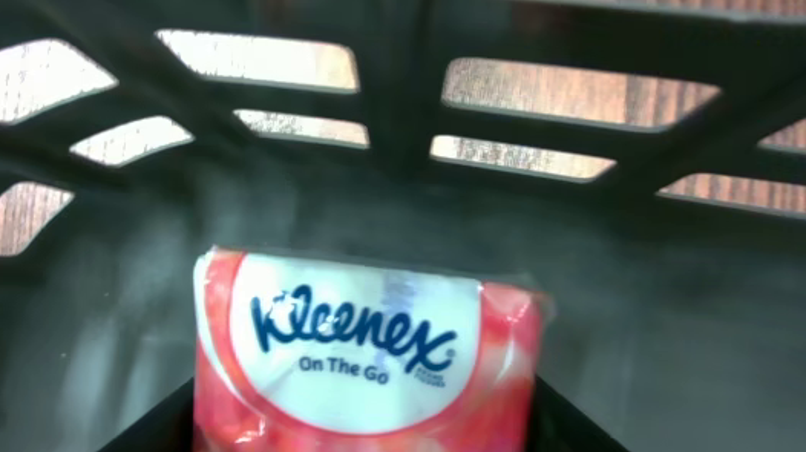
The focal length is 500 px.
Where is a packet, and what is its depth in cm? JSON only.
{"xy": [366, 377], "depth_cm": 7.0}
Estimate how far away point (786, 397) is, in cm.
9.2
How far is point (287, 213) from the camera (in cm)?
10.1
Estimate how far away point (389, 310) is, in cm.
7.1
